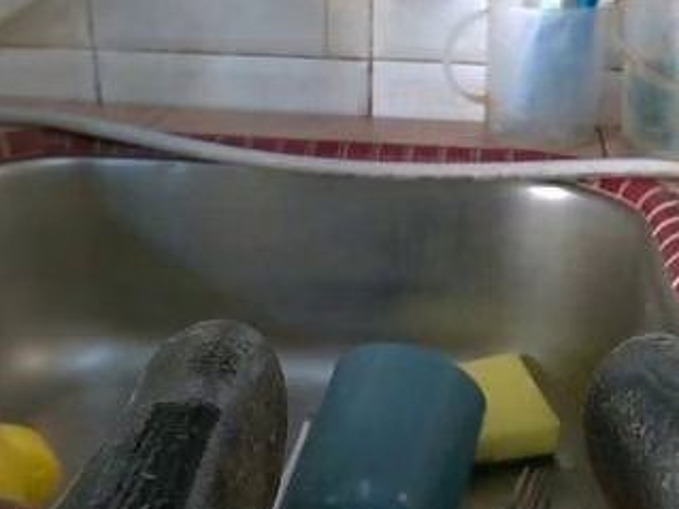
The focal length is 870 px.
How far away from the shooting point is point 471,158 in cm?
49.8

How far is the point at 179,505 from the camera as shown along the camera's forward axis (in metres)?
0.07

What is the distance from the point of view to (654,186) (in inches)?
17.23

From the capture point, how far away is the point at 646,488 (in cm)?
8.2

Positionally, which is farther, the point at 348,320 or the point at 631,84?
the point at 348,320

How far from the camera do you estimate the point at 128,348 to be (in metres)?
0.55

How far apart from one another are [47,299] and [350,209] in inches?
7.78

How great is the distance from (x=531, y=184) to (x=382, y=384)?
0.498 feet

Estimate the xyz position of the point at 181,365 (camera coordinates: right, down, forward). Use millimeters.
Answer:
(-17, 12, 91)

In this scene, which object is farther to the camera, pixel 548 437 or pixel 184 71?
pixel 184 71

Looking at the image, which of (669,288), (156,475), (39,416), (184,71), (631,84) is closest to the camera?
(156,475)

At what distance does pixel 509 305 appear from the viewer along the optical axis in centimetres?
50.2

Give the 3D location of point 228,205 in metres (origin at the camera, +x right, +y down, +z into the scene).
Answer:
(-0.066, -0.029, 0.519)

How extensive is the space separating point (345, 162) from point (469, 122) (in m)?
0.11

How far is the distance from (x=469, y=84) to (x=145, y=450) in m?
0.51

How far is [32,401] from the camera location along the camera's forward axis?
527 mm

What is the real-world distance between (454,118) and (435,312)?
134 mm

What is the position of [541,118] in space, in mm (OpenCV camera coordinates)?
(116, -78, 489)

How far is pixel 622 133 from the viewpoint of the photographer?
1.533 feet

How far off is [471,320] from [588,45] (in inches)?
6.73

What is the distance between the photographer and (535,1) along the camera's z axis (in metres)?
0.48

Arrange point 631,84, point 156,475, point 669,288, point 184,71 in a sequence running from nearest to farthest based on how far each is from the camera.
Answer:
point 156,475 → point 669,288 → point 631,84 → point 184,71

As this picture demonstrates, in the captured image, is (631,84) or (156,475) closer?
(156,475)
